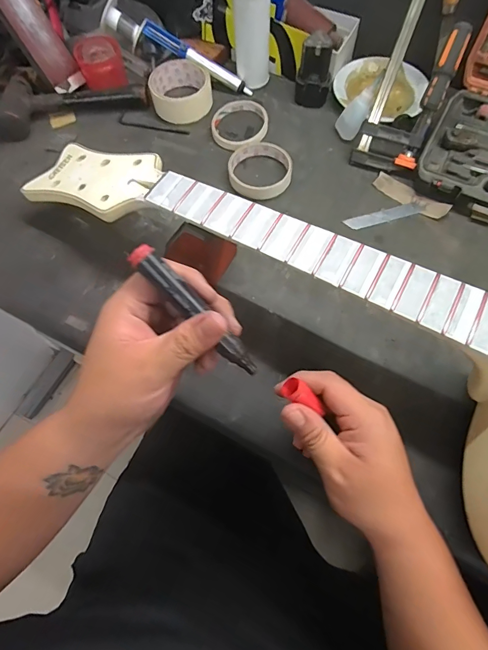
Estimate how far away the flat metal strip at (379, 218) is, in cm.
49.6
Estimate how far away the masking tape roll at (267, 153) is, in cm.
51.4
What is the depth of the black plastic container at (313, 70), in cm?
54.5
